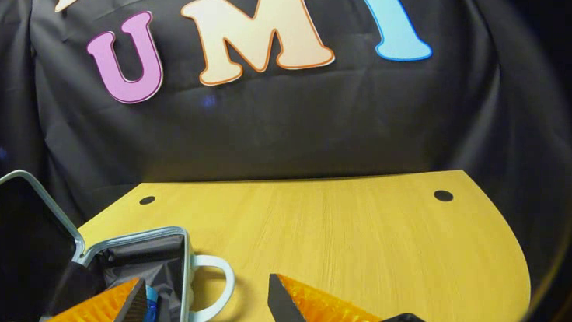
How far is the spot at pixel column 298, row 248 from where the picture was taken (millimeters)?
I'd estimate 467 mm.
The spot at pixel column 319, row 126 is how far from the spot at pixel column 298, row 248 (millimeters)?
Looks like 377 mm.
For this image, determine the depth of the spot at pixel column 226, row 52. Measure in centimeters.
Close to 63.3 cm.
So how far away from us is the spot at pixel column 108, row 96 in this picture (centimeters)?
Its depth is about 70.3 cm.
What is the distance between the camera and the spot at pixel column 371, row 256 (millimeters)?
Somewhere near 423 mm.
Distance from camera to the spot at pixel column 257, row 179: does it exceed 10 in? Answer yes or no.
Yes.
